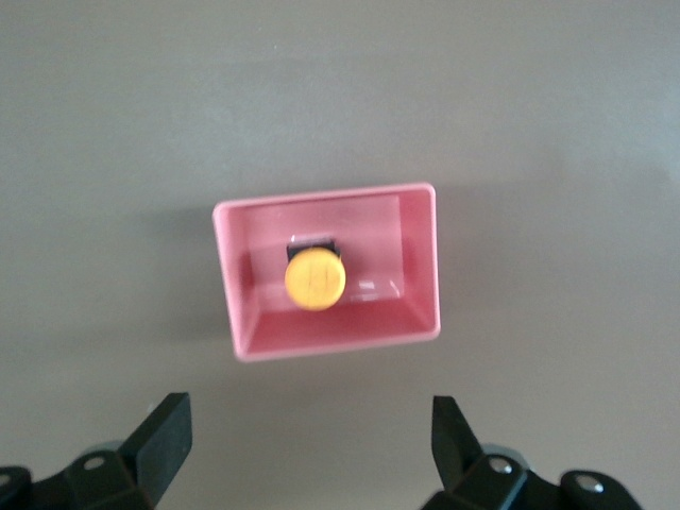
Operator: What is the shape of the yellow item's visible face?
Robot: The visible face of the yellow item is round.
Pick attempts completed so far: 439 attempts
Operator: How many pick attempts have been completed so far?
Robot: 439 attempts
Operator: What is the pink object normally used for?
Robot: Holding or storing small items
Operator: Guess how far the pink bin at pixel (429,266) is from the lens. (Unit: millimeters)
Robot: about 292 millimetres
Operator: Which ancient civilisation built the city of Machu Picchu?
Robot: The Inca civilisation
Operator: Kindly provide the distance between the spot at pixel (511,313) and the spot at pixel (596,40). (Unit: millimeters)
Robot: about 236 millimetres
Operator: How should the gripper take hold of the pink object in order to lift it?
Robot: Grasp it gently by opposite sides
